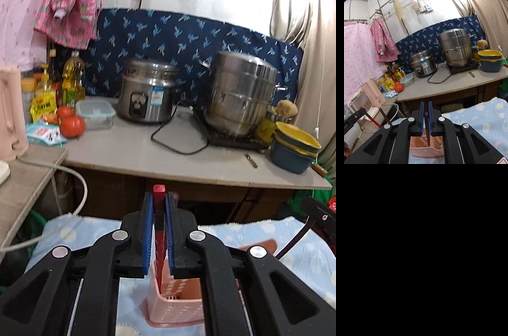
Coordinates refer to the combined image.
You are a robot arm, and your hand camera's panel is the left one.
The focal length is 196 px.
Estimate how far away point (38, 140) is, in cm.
52.0
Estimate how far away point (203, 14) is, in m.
0.910
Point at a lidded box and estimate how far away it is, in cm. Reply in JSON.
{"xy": [94, 113], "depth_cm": 68.4}
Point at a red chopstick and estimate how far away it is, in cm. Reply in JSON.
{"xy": [159, 213], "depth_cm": 11.6}
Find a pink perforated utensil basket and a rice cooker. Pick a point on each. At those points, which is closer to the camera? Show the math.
Pink perforated utensil basket: at (174, 305), depth ≈ 16.5 cm
Rice cooker: at (147, 92), depth ≈ 73.7 cm
Comparison: 16.5 < 73.7
Closer: pink perforated utensil basket
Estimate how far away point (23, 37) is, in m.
0.618
